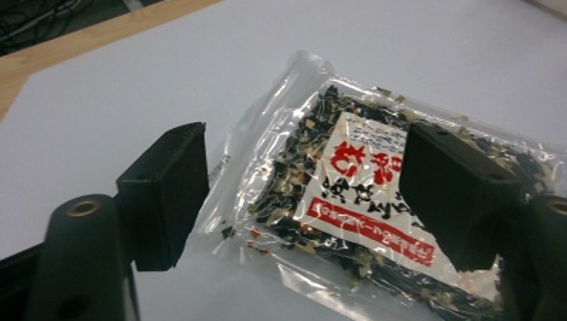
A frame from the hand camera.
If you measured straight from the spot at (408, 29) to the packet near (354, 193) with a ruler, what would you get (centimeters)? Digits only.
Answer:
21.8
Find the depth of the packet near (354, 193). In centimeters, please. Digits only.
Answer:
20.2
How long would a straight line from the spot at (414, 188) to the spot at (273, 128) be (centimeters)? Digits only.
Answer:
14.9
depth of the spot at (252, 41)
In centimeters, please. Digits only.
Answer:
31.1
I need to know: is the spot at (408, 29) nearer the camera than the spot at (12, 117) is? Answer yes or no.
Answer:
no
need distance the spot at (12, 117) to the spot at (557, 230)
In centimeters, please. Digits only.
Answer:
35.0
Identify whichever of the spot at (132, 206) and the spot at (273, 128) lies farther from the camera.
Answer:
spot at (273, 128)
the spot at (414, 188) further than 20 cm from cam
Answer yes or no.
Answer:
no
